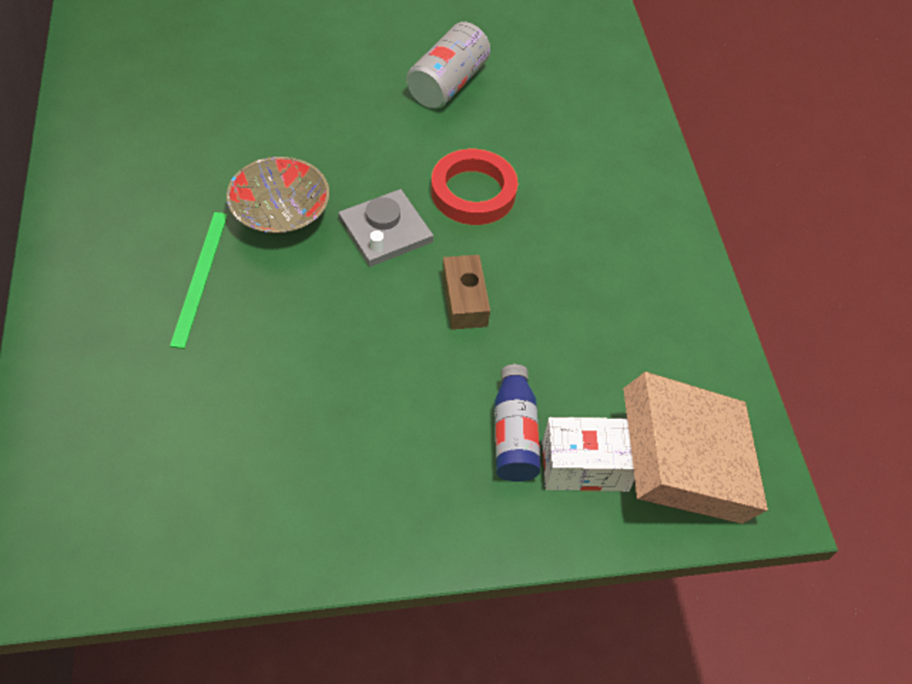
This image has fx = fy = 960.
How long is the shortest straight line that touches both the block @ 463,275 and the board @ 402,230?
48 mm.

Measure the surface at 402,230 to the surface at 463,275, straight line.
110 mm.

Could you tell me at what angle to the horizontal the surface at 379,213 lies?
1°.

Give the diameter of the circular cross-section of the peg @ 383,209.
43 mm.

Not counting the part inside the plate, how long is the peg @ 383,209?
13 mm.

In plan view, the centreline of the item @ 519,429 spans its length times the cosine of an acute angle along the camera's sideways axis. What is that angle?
90°.

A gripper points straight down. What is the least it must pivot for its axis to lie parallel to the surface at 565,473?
2°.

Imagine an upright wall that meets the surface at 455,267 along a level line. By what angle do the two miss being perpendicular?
1°.

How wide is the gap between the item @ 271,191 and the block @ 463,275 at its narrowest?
157 mm.

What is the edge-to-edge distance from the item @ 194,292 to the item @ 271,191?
26 mm.

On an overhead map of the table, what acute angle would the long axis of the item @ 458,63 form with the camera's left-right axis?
58°.

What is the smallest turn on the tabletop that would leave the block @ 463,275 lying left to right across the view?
82°.

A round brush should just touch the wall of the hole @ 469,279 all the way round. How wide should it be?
22 mm.

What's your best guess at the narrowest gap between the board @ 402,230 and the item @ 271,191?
24 mm.

